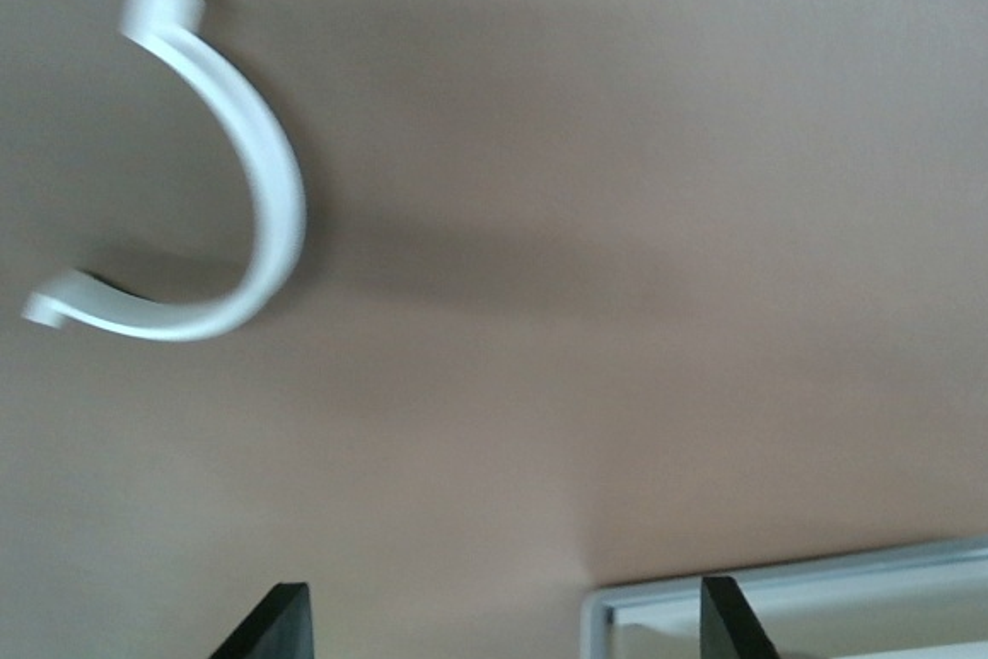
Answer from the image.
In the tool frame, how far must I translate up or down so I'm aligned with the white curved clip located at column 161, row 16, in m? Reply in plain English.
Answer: The up/down offset of the white curved clip located at column 161, row 16 from the tool axis, in the tool frame, is 0.19 meters up.
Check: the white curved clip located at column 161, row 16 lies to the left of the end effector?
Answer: yep
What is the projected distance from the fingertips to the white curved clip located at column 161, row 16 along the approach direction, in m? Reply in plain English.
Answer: For the fingertips to be even with the white curved clip located at column 161, row 16, the arm must advance 0.13 meters.
